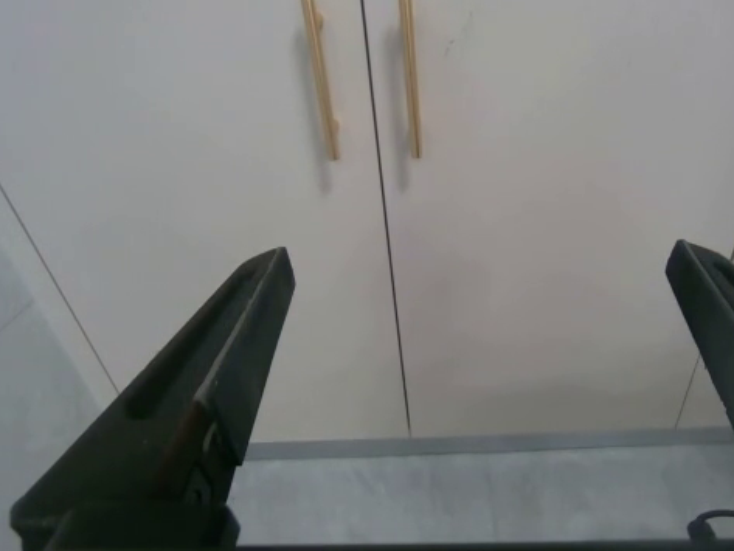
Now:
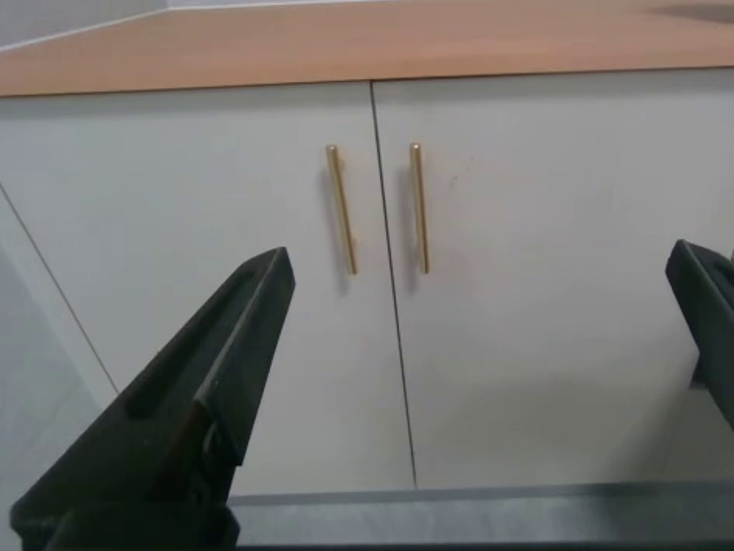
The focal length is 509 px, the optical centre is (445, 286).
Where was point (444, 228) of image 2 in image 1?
[438, 106]
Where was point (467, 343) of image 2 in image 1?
[466, 255]
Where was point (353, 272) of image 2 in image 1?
[334, 158]
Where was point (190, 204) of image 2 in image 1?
[148, 73]
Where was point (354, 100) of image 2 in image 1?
out of view
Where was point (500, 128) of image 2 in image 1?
out of view
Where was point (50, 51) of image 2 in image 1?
out of view
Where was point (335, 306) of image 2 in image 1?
[317, 207]
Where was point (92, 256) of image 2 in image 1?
[39, 143]
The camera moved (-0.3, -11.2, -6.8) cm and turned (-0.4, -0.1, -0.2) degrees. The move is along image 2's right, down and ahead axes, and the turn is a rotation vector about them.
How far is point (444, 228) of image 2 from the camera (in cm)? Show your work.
Match in image 1: (438, 106)
Lens distortion: small
With the camera's turn undone = (438, 106) rotated by (0.4, 0.1, 0.2) degrees = (440, 102)
Shift in y = 102 - 228 = -126 px
Pixels from centre = 102 - 286 = -184 px
Depth = (focal length * move down - pixels from centre * move ahead) / shift = (509 * (-11.2) - (-184) * (-6.8)) / (-126) = (-5700.8 - 1251.2) / (-126) = -6952 / (-126) = 55.2 cm
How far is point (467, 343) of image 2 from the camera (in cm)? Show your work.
Match in image 1: (466, 255)
Lens distortion: small
With the camera's turn undone = (466, 255) rotated by (0.4, 0.1, 0.2) degrees = (467, 252)
Shift in y = 252 - 343 = -91 px
Pixels from centre = 252 - 286 = -34 px
Depth = (focal length * move down - pixels from centre * move ahead) / shift = (509 * (-11.2) - (-34) * (-6.8)) / (-91) = (-5700.8 - 231.2) / (-91) = -5932 / (-91) = 65.2 cm
